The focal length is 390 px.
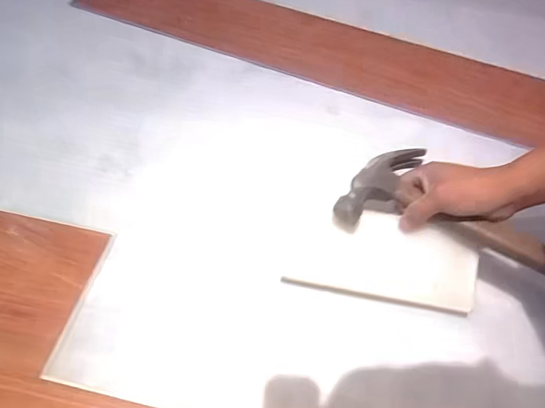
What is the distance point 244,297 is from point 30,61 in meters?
0.564

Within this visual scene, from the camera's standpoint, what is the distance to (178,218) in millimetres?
544

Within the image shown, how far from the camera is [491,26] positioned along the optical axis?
802mm

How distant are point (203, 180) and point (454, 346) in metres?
0.394

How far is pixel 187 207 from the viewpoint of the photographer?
55.5 centimetres

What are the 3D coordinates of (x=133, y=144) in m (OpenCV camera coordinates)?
(-0.215, -0.092, 0.619)

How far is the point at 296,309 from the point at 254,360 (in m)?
0.077

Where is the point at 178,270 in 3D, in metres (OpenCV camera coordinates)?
(-0.120, 0.084, 0.505)

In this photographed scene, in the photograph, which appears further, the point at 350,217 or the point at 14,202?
the point at 14,202

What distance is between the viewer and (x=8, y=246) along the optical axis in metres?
0.521

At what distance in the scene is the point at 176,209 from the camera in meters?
0.552

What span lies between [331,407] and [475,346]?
7.14 inches

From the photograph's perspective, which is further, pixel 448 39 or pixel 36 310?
pixel 448 39

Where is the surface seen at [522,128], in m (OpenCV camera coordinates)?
(0.401, -0.121, 0.615)

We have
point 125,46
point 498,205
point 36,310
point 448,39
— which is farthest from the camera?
point 448,39

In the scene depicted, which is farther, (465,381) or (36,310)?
(36,310)

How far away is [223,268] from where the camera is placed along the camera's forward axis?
51.1 cm

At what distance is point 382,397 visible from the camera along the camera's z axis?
0.431 m

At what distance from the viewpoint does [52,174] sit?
58.9cm

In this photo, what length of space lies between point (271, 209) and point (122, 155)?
243mm

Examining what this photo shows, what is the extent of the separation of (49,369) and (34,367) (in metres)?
0.018

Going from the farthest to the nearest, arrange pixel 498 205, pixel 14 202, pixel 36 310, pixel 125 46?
pixel 125 46 > pixel 14 202 > pixel 36 310 > pixel 498 205

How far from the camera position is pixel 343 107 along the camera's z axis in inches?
25.97
